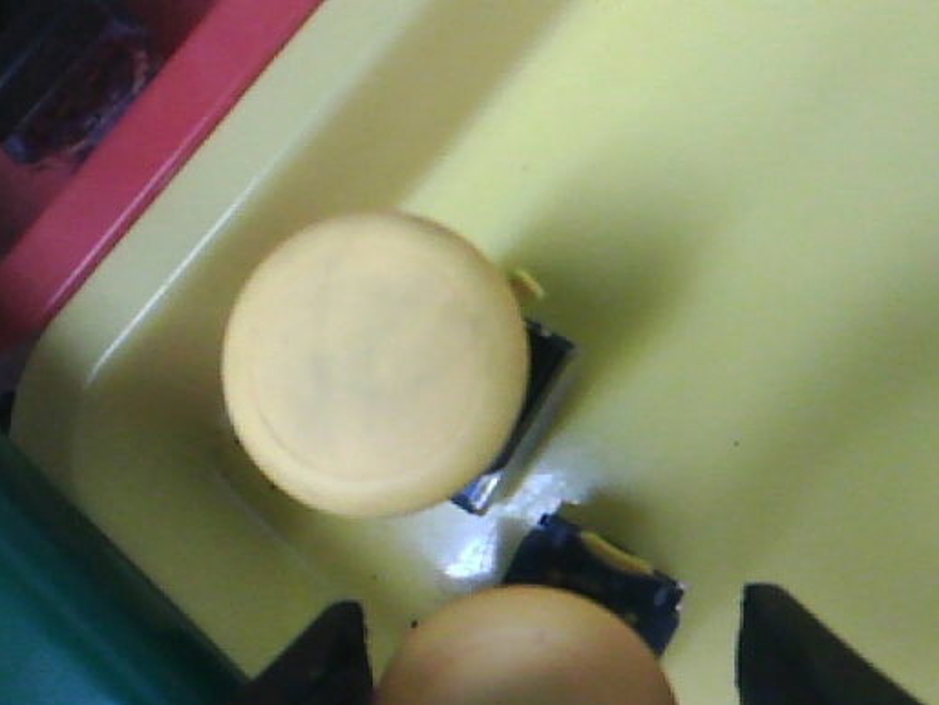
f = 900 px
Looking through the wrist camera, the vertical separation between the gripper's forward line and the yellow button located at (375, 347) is 3.9 cm up.
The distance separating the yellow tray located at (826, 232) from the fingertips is 10.8 cm.
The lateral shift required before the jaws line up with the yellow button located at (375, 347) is 2.5 cm to the left.
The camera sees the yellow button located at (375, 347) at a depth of 11.4 cm.
